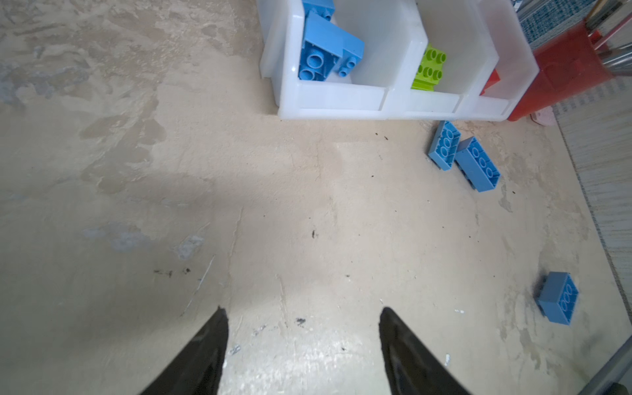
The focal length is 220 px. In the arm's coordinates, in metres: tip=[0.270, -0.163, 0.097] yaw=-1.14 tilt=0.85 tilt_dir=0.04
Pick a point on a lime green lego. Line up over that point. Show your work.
Lime green lego: at (429, 76)
Going straight down, the gripper lands at: (258, 295)
Error right in the picture ≈ 0.162 m
Error up in the picture ≈ 0.201 m
Picture right, in the arm's axes = (cos(yaw), sin(yaw)) = (cos(-1.14), sin(-1.14)) = (0.418, -0.909)
Picture up, in the arm's axes = (-sin(yaw), cos(yaw)) = (0.909, 0.418)
Move = error right * picture right + error up * picture up = 0.162 * (0.418, -0.909) + 0.201 * (0.909, 0.418) = (0.250, -0.063) m
Goal = tip + move = (0.270, -0.163) + (0.250, -0.063) = (0.520, -0.226) m
Distance to move = sqrt(0.250^2 + (-0.063)^2) = 0.258 m
Lined up to begin with (within 0.02 m)? 0.258 >= 0.02, so no
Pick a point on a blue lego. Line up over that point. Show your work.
Blue lego: at (442, 152)
Going straight down, the gripper lands at: (258, 295)
Error right in the picture ≈ 0.230 m
Error up in the picture ≈ 0.149 m
Picture right, in the arm's axes = (cos(yaw), sin(yaw)) = (cos(-1.14), sin(-1.14)) = (0.418, -0.909)
Picture up, in the arm's axes = (-sin(yaw), cos(yaw)) = (0.909, 0.418)
Move = error right * picture right + error up * picture up = 0.230 * (0.418, -0.909) + 0.149 * (0.909, 0.418) = (0.232, -0.147) m
Goal = tip + move = (0.270, -0.163) + (0.232, -0.147) = (0.502, -0.310) m
Distance to move = sqrt(0.232^2 + (-0.147)^2) = 0.275 m
Lined up to begin with (within 0.02 m)? 0.275 >= 0.02, so no
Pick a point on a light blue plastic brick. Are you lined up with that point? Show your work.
Light blue plastic brick: at (558, 295)
Going straight down, the gripper lands at: (258, 295)
Error right in the picture ≈ 0.396 m
Error up in the picture ≈ -0.019 m
Picture right, in the arm's axes = (cos(yaw), sin(yaw)) = (cos(-1.14), sin(-1.14)) = (0.418, -0.909)
Picture up, in the arm's axes = (-sin(yaw), cos(yaw)) = (0.909, 0.418)
Move = error right * picture right + error up * picture up = 0.396 * (0.418, -0.909) + (-0.019) * (0.909, 0.418) = (0.148, -0.368) m
Goal = tip + move = (0.270, -0.163) + (0.148, -0.368) = (0.418, -0.531) m
Distance to move = sqrt(0.148^2 + (-0.368)^2) = 0.397 m
Lined up (within 0.02 m)? 0.397 >= 0.02, so no
